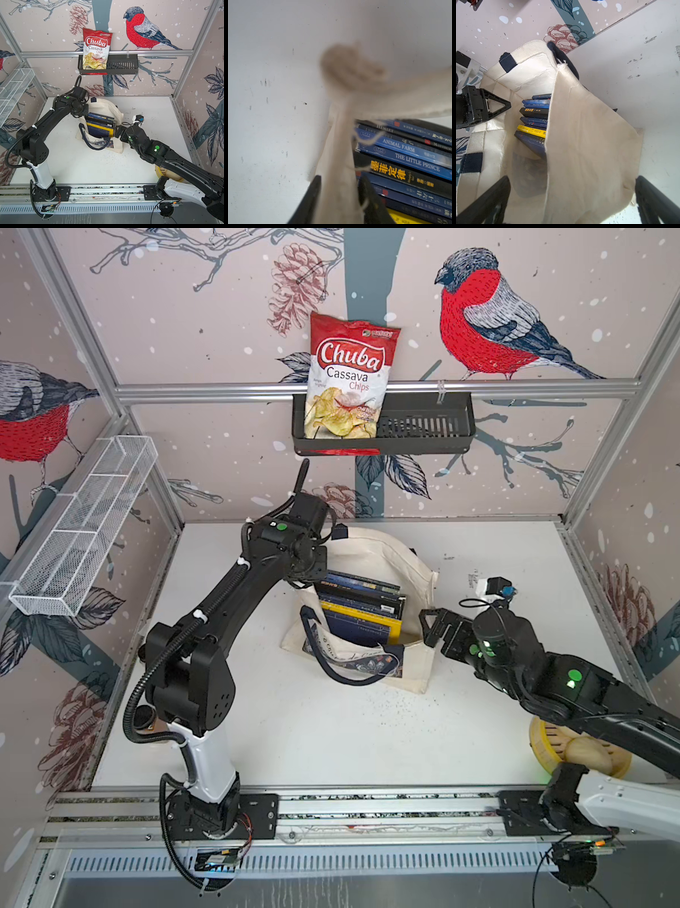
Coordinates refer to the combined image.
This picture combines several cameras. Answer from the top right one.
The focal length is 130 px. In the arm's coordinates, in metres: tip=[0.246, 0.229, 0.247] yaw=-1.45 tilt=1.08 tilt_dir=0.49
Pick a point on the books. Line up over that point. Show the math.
Books: pixel (534, 120)
Spot straight below the gripper: (636, 184)
Gap right in the picture ≈ -0.162 m
Gap up in the picture ≈ 0.120 m
Picture right, in the arm's axes = (cos(yaw), sin(yaw)) = (cos(-1.45), sin(-1.45)) = (0.121, -0.993)
Picture up, in the arm's axes = (-sin(yaw), cos(yaw)) = (0.993, 0.121)
Move = gap right × picture right + gap up × picture up = -0.162 × (0.121, -0.993) + 0.120 × (0.993, 0.121) = (0.100, 0.175) m
Goal = tip + move = (0.246, 0.229) + (0.100, 0.175) = (0.346, 0.404) m
Distance to move = √(0.100² + 0.175²) = 0.202 m
Lined up before the move (within 0.02 m)? 0.202 ≥ 0.02, so no
